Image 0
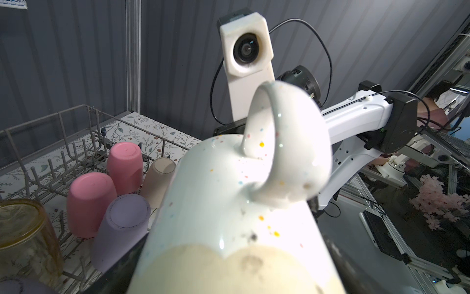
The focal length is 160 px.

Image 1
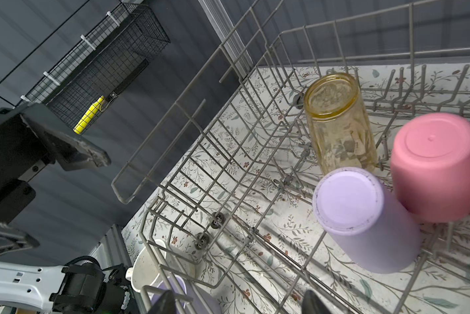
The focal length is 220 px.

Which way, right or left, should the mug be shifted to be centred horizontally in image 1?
left
